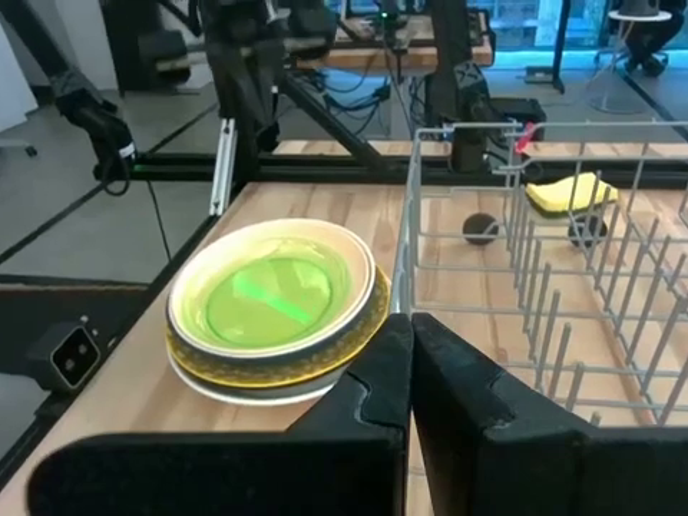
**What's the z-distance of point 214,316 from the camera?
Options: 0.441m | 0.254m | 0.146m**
0.441m

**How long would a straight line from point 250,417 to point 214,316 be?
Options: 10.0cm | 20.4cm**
10.0cm

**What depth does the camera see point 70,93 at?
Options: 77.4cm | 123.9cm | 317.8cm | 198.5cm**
77.4cm

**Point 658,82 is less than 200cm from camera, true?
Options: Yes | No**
No

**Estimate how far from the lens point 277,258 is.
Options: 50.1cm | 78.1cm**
50.1cm

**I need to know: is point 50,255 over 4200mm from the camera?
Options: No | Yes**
No

